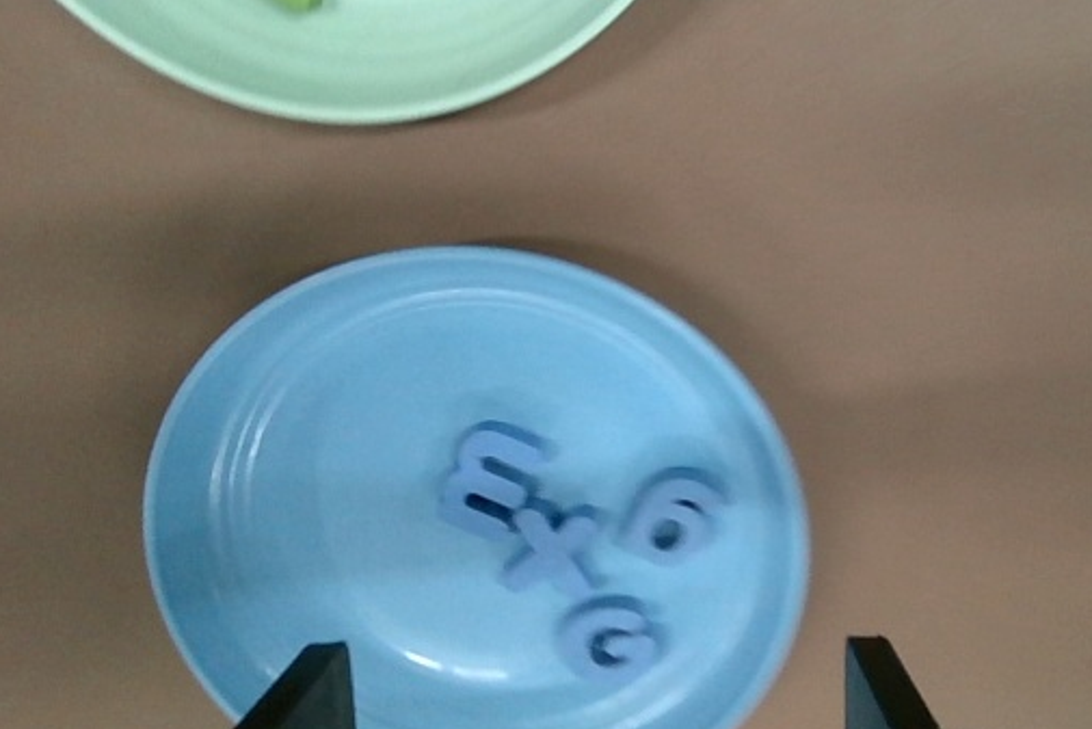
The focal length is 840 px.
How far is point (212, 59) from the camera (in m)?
0.20
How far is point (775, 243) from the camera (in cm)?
24.4
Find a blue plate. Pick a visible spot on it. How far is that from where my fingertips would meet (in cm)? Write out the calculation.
Where the fingertips would meet: at (602, 652), depth: about 16.4 cm
Blue plate: at (264, 474), depth: about 25.0 cm
Ahead = object depth - fingertip depth = 25.0 - 16.4 = 8.6 cm
Right of the fingertips: about -10.7 cm
Down from the fingertips: about -2.1 cm
Distance = sqrt(ahead^2 + right^2 + down^2) = sqrt(8.6^2 + (-10.7)^2 + (-2.1)^2) = 13.9 cm
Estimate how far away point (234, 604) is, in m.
0.25
